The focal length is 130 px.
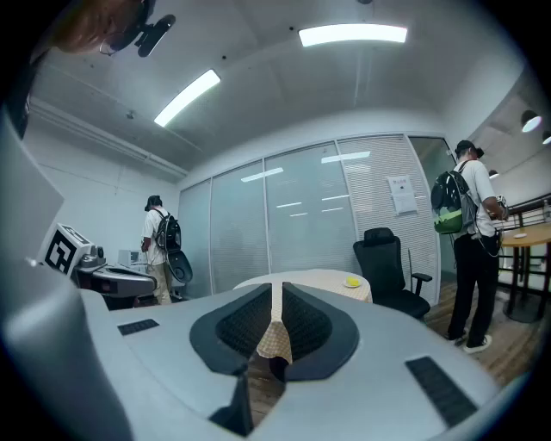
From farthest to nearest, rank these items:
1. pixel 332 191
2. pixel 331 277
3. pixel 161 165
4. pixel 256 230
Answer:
pixel 161 165 → pixel 256 230 → pixel 332 191 → pixel 331 277

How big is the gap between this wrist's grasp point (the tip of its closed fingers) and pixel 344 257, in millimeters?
1501

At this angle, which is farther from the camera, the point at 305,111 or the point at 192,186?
the point at 192,186

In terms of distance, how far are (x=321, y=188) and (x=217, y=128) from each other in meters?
2.535

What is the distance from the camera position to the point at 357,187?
1.382 m

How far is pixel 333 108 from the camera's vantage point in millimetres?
1597

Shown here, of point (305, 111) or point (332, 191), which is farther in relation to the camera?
point (305, 111)

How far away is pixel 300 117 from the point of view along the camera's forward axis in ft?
5.819

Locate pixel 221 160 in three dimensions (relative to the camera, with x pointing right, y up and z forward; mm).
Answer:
(-1025, 1114, 2205)

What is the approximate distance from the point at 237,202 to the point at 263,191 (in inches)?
17.65

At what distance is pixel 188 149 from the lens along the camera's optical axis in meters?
2.607

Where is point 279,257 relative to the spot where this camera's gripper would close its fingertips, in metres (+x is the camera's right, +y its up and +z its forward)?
(0.040, -0.418, 1.490)

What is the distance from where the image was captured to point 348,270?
1.304 metres

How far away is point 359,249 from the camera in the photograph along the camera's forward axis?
1.185 metres

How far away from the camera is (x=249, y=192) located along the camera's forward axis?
1875 mm

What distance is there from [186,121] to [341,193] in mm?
3145

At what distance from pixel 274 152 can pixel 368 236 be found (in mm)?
1654

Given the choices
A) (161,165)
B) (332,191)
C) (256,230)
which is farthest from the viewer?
(161,165)

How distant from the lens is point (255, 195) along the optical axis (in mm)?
1831

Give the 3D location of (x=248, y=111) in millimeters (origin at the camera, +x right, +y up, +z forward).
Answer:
(-564, 2165, 2124)

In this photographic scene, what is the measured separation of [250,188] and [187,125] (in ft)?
6.961

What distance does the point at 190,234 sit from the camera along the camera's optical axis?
222.8cm

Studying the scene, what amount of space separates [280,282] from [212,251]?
1448 millimetres

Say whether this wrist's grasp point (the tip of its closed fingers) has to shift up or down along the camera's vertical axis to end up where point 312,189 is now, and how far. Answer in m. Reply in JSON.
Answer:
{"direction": "up", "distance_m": 0.444}

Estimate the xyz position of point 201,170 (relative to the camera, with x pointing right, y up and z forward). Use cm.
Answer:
(-157.2, 104.4, 239.4)

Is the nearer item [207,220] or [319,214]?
[319,214]

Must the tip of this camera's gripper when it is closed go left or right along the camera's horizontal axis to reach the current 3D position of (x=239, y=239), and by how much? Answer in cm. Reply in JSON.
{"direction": "left", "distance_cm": 52.3}
